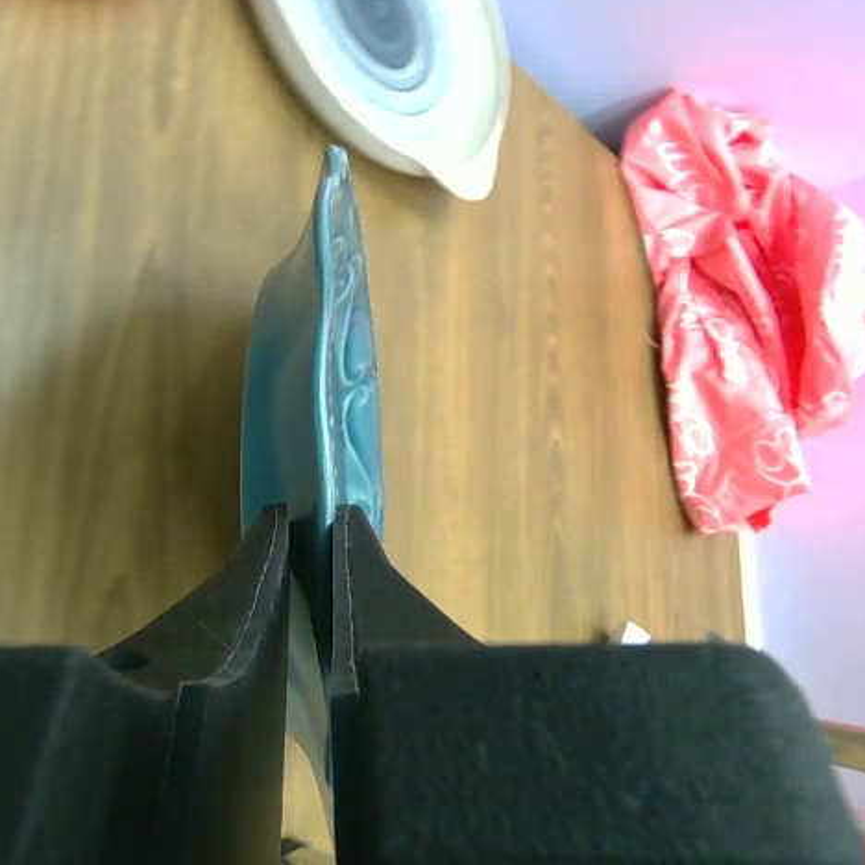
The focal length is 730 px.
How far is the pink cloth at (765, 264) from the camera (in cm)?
57.9
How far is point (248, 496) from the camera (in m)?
0.159
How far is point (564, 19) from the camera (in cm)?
50.9
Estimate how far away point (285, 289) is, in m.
0.164
